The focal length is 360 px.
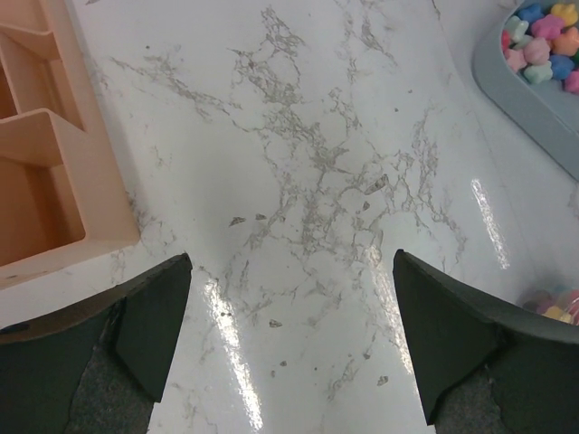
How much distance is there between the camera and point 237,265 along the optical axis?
29.8 cm

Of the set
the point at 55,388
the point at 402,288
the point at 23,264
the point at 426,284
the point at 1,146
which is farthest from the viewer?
the point at 1,146

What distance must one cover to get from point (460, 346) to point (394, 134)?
0.849ft

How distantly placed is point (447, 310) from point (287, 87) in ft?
0.865

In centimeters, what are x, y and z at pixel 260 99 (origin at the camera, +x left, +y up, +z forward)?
(3.0, 10.5, 31.1)

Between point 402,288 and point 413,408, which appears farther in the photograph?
point 413,408

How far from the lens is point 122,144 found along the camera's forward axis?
0.976 ft

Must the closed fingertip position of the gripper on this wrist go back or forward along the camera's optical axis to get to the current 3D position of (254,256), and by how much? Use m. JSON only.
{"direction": "forward", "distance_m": 0.151}

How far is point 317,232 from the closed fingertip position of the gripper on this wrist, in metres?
0.158

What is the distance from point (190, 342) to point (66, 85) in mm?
233

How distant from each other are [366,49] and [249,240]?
204mm

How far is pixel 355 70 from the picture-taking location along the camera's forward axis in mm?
320

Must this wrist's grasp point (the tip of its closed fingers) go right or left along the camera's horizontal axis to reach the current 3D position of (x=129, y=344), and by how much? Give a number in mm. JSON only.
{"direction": "left", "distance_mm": 43}

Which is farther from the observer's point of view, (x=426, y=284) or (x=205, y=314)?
(x=205, y=314)

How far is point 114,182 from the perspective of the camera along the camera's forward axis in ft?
0.905

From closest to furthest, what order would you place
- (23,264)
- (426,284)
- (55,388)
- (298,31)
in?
(55,388), (426,284), (23,264), (298,31)

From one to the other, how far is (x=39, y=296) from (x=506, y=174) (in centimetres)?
41.6

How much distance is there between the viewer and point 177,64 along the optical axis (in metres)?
0.307

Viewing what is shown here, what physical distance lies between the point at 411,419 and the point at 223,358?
0.551 feet

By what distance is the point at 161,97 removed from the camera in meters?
0.303

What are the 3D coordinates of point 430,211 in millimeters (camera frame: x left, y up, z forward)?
(-121, 6, 316)

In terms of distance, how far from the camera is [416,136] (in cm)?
32.0

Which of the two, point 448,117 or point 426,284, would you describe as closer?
point 426,284

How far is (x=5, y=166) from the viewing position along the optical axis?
249mm

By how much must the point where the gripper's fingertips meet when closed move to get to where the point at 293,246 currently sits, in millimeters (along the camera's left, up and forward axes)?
(-1, -5, 154)

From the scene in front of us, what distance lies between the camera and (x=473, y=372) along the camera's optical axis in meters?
0.083

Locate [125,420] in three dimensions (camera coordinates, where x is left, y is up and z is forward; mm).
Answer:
(45, -53, 92)
